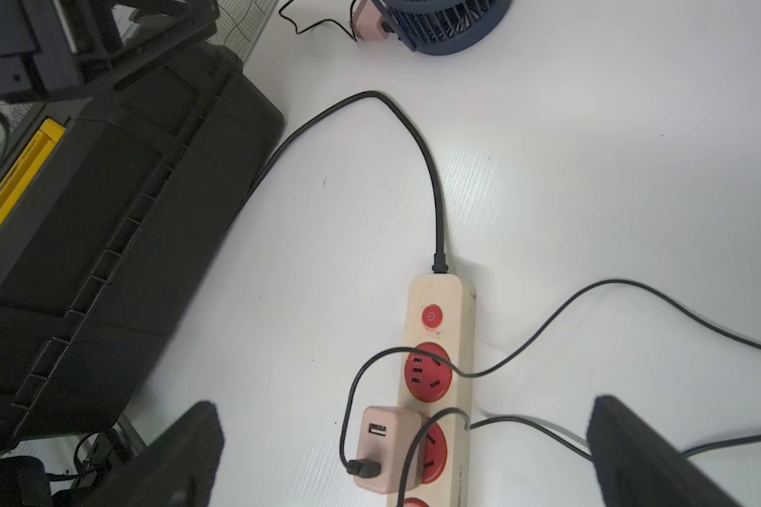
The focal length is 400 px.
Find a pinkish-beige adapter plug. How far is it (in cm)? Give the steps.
Position in the image: (389, 426)
Edges: (359, 439), (406, 455)
Apparent size = √((406 - 359)² + (455 - 439)²) = 50 px
True size ≈ 3.0 cm
Depth = focal length · true size / apparent size = 400 · 3.0 / 50 = 24.0 cm
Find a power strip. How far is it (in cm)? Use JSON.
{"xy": [440, 298], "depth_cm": 30.7}
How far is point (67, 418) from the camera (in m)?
0.391
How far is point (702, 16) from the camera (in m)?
0.320
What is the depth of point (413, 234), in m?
0.374
